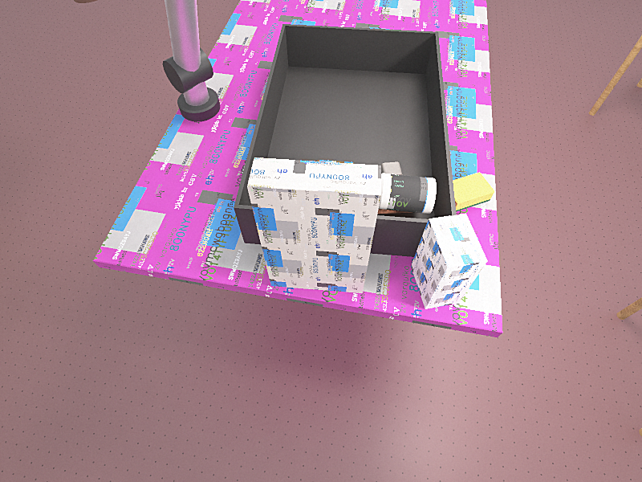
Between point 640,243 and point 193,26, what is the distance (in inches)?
68.12

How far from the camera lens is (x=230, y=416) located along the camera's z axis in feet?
4.097

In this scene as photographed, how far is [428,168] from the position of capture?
0.945 meters

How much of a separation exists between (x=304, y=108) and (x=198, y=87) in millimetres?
265

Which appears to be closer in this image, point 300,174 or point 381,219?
point 300,174

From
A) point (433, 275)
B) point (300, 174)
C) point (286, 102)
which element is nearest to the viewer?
point (300, 174)

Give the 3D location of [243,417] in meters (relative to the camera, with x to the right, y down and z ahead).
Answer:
(-0.237, 0.539, 1.247)

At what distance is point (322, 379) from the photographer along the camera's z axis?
130.7 centimetres

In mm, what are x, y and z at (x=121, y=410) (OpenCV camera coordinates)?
(-616, 524, 1259)

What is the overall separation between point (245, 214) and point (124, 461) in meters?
0.921

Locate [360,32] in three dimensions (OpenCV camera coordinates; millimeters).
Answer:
(102, -537, 1051)

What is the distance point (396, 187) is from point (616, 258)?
127.0 centimetres

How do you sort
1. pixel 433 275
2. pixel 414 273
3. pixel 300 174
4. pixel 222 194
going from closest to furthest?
pixel 300 174 → pixel 433 275 → pixel 414 273 → pixel 222 194

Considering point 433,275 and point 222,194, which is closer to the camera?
point 433,275

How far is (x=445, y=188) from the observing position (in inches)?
31.12

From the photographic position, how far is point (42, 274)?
4.973 ft

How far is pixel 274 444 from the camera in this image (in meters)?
1.207

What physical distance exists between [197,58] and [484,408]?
125.8cm

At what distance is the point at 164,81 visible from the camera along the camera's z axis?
2122mm

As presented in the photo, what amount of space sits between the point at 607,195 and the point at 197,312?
171.5 centimetres

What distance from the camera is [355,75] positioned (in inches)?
44.54

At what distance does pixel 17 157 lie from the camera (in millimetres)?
1835
